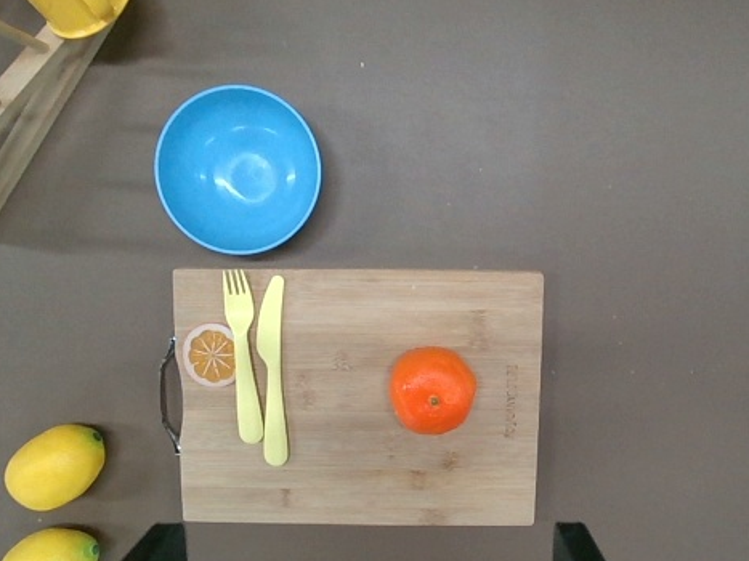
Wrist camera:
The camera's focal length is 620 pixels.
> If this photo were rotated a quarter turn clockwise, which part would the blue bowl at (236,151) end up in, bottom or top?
top
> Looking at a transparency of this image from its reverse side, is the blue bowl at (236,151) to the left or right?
right
